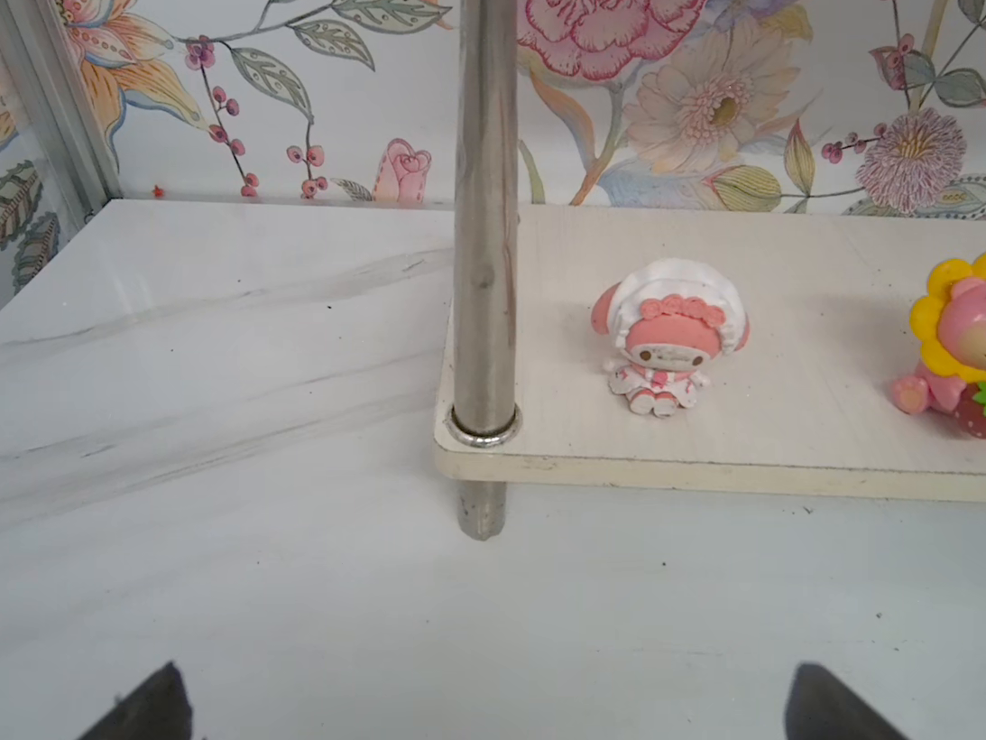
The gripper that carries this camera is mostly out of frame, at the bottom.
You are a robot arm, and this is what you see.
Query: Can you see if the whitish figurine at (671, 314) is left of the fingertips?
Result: Nope
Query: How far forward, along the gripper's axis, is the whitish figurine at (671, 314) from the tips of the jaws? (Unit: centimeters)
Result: Around 14.4 cm
